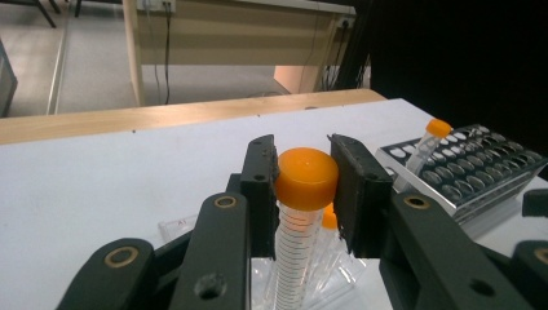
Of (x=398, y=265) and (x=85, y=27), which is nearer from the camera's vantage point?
(x=398, y=265)

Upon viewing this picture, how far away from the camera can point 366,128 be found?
0.52m

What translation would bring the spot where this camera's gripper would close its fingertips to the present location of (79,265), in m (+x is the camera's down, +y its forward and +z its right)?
(0.090, 0.119, -0.171)

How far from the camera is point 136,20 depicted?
1.31m

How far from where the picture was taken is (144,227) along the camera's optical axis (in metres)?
0.27

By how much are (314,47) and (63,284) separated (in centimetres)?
180.7

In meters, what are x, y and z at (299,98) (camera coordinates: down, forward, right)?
(-0.126, 0.629, 0.057)

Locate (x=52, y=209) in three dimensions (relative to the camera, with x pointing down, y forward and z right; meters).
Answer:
(0.053, 0.268, -0.213)

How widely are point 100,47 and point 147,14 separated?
150.1cm

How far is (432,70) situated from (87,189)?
1352 millimetres

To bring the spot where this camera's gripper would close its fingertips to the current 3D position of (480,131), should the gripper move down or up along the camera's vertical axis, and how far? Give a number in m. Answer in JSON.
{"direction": "up", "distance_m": 0.038}

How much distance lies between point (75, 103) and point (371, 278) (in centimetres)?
193.6

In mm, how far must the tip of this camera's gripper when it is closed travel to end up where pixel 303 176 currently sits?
17

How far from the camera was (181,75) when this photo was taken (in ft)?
7.29

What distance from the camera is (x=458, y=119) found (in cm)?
116.0

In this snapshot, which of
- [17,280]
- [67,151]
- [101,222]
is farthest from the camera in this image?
[67,151]

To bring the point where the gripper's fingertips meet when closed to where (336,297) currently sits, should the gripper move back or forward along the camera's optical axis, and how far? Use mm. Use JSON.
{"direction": "forward", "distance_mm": 138}

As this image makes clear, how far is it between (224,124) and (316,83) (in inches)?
62.33

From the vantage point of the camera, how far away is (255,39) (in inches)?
63.54

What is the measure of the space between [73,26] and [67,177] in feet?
10.91

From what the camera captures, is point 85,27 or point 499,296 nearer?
point 499,296

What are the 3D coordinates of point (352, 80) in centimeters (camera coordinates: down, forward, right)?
(-42.6, 160.5, 44.9)

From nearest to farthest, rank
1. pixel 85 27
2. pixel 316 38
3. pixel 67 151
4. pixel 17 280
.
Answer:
pixel 17 280
pixel 67 151
pixel 316 38
pixel 85 27

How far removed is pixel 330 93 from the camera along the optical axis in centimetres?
68.5

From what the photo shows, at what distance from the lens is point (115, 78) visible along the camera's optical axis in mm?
2025

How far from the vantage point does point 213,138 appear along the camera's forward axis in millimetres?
410
